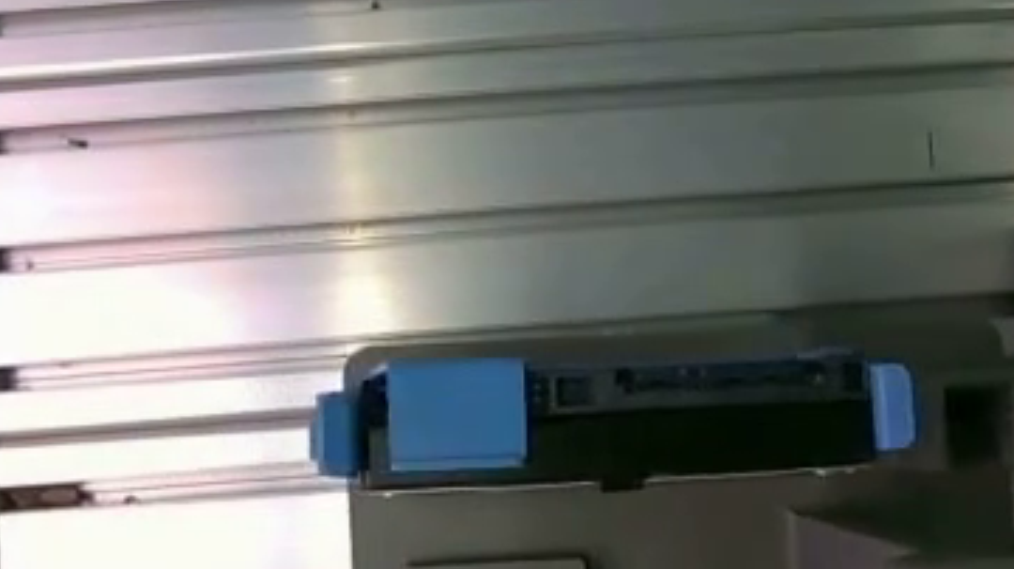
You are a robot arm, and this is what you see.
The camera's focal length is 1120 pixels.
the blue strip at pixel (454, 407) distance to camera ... 0.21 metres.
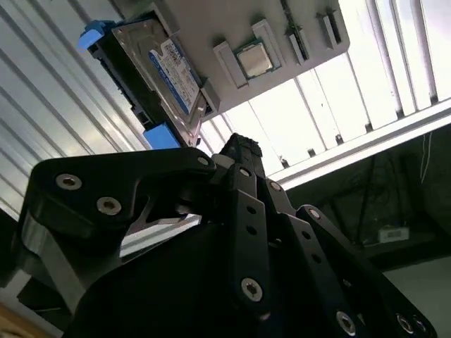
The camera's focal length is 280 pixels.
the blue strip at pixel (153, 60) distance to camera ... 0.22 metres.
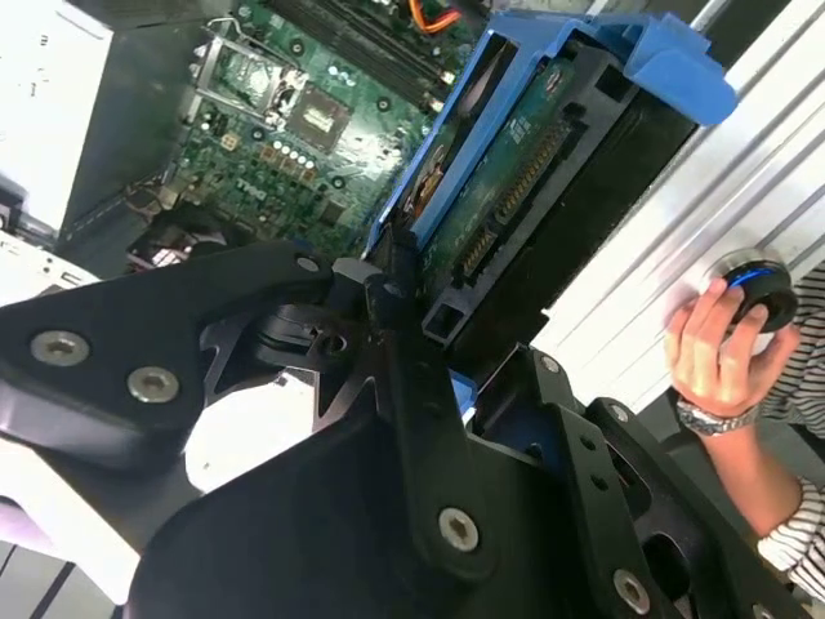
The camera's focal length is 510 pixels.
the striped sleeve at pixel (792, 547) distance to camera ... 0.62 metres.
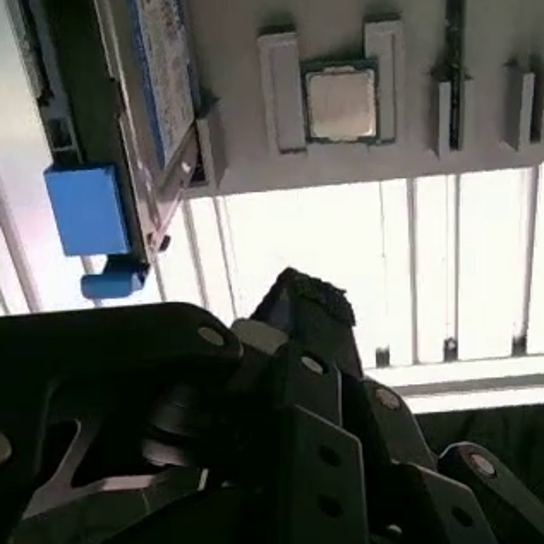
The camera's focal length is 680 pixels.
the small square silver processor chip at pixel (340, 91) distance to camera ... 0.31 metres.
